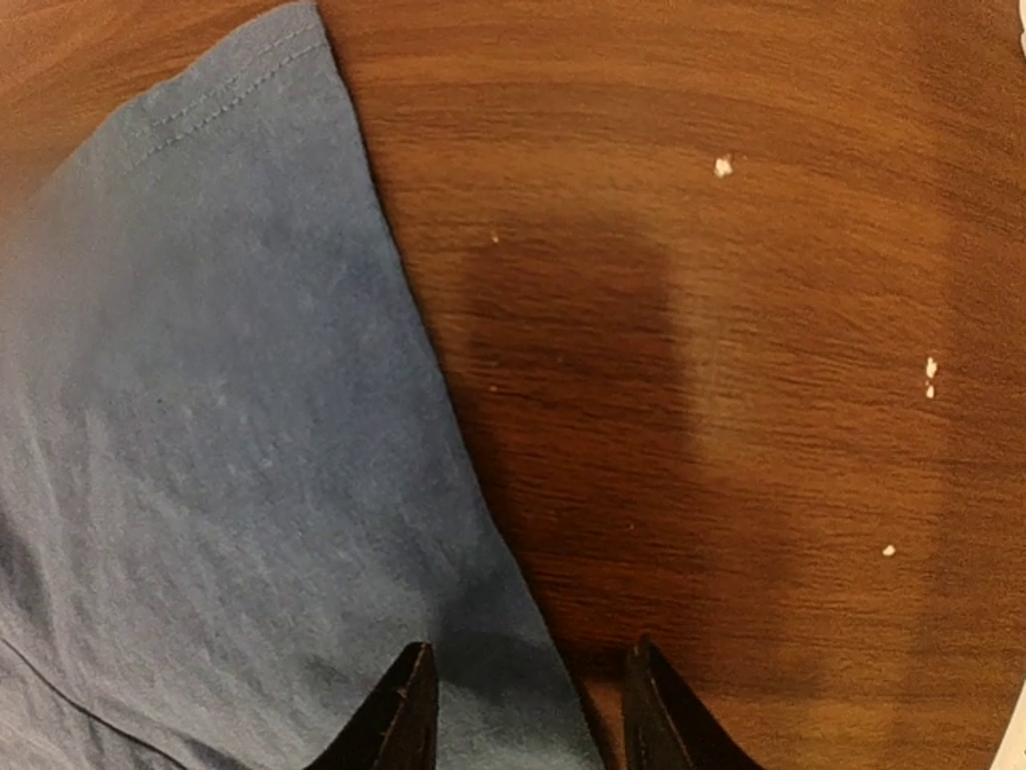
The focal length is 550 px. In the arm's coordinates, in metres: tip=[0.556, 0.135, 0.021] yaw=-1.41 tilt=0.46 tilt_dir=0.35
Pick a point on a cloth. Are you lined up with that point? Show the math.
Cloth: at (244, 512)
Where the gripper would land: (531, 665)
Offset right in the image ≈ -0.058 m
Offset up in the image ≈ 0.030 m
Image right, in the arm's axes = (cos(yaw), sin(yaw)) = (cos(-1.41), sin(-1.41)) = (0.160, -0.987)
Image up, in the arm's axes = (-sin(yaw), cos(yaw)) = (0.987, 0.160)
Move = offset right * image right + offset up * image up = -0.058 * (0.160, -0.987) + 0.030 * (0.987, 0.160) = (0.020, 0.062) m
New position = tip + move = (0.556, 0.135) + (0.020, 0.062) = (0.576, 0.197) m
Distance to move = sqrt(0.020^2 + 0.062^2) = 0.065 m
Lined up (within 0.02 m)? 0.065 >= 0.02, so no
